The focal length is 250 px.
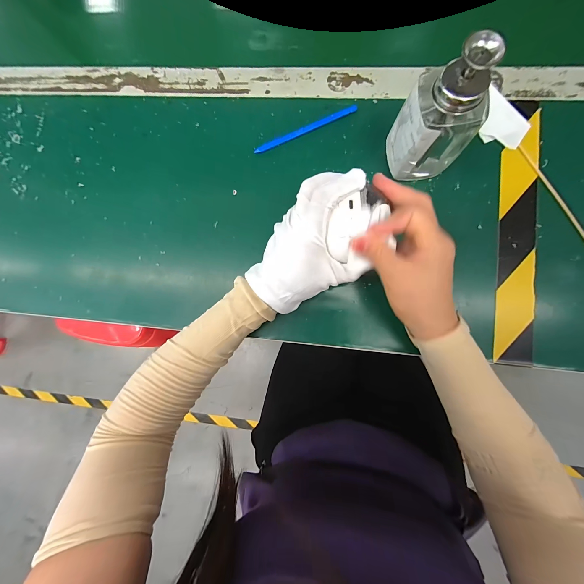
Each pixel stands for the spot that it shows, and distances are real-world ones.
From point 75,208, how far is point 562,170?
59.2 centimetres

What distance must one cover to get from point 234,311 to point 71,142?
347 millimetres

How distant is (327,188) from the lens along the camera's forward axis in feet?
0.653

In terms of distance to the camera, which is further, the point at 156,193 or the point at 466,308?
the point at 156,193

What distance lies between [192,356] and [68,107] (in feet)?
1.302

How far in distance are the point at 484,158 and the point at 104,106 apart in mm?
488

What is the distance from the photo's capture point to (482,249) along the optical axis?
10.86 inches

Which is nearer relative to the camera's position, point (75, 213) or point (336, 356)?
point (75, 213)

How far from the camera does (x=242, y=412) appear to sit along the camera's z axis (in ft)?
3.428

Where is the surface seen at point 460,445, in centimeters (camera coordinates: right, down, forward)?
(17.0, 15.4, 24.9)

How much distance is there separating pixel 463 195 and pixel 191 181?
0.326 meters

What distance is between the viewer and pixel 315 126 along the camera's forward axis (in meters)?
0.302

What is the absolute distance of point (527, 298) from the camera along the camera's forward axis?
270mm

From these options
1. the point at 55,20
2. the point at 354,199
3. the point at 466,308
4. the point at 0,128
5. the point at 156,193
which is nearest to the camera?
the point at 354,199

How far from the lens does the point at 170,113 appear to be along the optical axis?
323 millimetres

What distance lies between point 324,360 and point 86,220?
0.447m

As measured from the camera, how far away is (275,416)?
1.593 ft

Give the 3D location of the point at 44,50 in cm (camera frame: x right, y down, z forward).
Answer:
(-80.2, -78.3, 79.8)

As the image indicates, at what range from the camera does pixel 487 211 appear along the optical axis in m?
0.279

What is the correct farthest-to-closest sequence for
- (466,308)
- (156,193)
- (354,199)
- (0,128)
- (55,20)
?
(55,20) > (0,128) > (156,193) > (466,308) > (354,199)

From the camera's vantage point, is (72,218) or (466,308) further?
(72,218)

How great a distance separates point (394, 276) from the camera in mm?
202

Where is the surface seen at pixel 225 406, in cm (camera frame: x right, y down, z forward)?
(-28.4, 49.3, 106.0)
